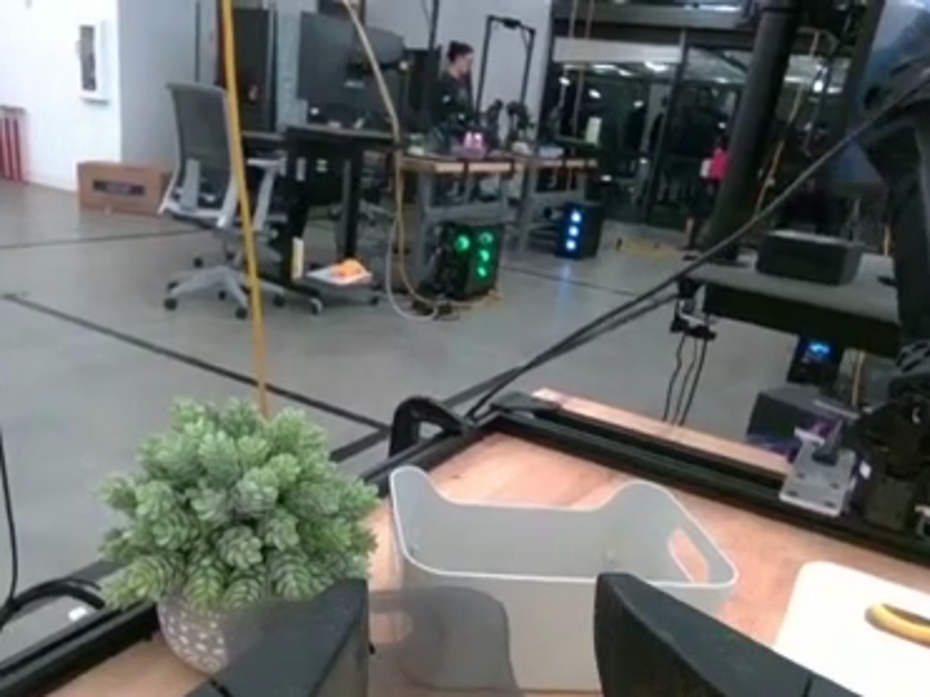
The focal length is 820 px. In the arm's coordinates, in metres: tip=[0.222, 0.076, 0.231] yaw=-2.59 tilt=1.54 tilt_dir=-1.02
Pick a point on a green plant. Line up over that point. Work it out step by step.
Green plant: pixel (246, 535)
Spot straight below the gripper: below the picture
Gap right in the picture ≈ -0.071 m
Gap up in the picture ≈ 0.264 m
Picture right, in the arm's axes = (cos(yaw), sin(yaw)) = (cos(-2.59), sin(-2.59)) = (-0.852, -0.524)
Picture up, in the arm's axes = (-sin(yaw), cos(yaw)) = (0.524, -0.852)
Move = gap right * picture right + gap up * picture up = -0.071 * (-0.852, -0.524) + 0.264 * (0.524, -0.852) = (0.199, -0.188) m
Goal = tip + move = (0.222, 0.076) + (0.199, -0.188) = (0.421, -0.112) m
Length of the move = sqrt(0.199^2 + (-0.188)^2) = 0.274 m
Lined up to begin with (within 0.02 m)? 0.274 >= 0.02, so no
